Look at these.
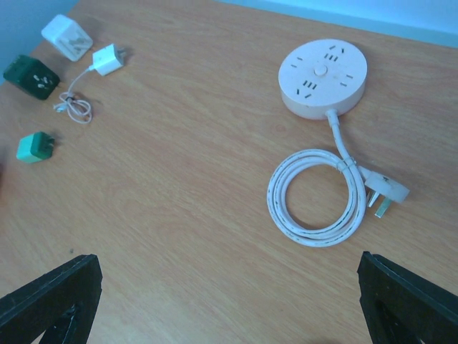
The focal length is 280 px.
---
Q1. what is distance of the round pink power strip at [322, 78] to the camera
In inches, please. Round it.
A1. About 13 inches.

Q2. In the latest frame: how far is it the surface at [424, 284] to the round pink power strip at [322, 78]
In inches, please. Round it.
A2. About 12 inches.

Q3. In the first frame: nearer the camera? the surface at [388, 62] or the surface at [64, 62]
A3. The surface at [388, 62].

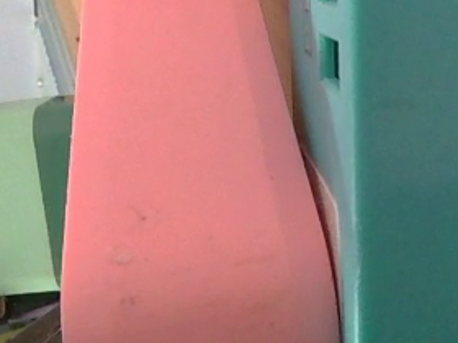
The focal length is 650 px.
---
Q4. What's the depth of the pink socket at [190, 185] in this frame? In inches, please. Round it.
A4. About 3 inches.

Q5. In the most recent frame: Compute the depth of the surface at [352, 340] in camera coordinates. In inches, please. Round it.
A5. About 3 inches.

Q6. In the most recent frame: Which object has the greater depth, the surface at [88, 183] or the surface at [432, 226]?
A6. The surface at [88, 183].

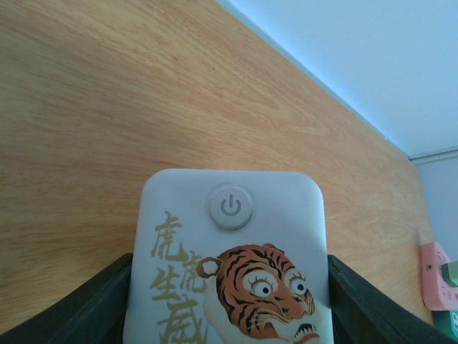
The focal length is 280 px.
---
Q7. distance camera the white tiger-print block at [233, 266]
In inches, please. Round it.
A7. About 3 inches.

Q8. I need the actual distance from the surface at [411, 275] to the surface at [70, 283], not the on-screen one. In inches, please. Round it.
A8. About 22 inches.

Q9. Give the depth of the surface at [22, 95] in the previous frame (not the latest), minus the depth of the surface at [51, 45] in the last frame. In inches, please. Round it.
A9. 26 inches.

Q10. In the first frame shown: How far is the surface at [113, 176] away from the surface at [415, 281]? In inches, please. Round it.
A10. About 15 inches.

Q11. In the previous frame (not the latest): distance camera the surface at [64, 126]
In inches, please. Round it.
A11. About 6 inches.

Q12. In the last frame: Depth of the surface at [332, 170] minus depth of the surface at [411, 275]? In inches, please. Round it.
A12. About -7 inches.

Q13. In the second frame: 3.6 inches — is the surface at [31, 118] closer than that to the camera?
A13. No.

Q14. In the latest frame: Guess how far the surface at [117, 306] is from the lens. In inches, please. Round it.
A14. About 3 inches.

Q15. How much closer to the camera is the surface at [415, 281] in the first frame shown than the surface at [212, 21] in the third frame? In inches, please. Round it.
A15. 6 inches.

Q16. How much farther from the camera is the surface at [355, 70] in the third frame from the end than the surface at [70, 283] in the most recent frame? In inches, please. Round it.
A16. 8 inches.

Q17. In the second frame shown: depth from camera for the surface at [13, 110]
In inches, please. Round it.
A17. About 6 inches.

